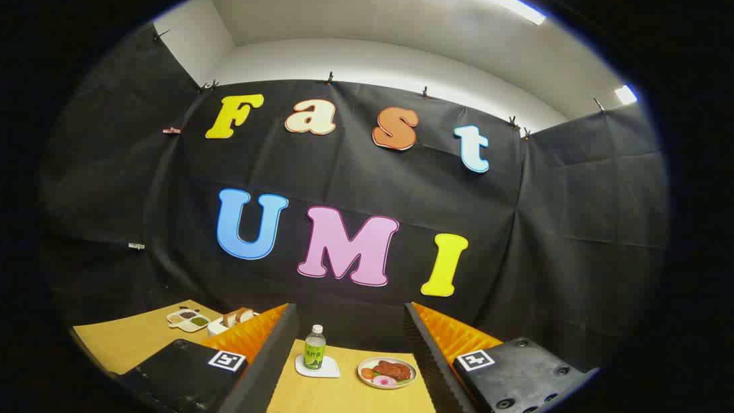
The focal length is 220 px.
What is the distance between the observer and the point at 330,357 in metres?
0.608

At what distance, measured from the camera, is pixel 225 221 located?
826 mm

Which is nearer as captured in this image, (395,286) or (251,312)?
(251,312)

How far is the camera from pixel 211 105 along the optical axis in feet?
3.016

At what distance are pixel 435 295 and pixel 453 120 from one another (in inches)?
37.59

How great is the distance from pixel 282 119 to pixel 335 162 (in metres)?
0.380

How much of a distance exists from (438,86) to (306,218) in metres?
1.113

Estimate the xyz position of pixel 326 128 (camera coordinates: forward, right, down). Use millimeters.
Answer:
(908, -176, -398)

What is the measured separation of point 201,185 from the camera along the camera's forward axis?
845 mm

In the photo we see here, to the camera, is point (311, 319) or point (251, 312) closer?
point (251, 312)

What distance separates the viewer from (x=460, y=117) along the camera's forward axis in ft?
3.177

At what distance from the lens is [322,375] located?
0.466 meters

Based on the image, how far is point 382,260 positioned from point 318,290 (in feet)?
0.973

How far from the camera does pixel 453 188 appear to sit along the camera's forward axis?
2.988ft

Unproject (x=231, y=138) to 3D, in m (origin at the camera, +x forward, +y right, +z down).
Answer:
(0.887, -0.660, -0.403)

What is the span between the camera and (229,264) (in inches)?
31.61
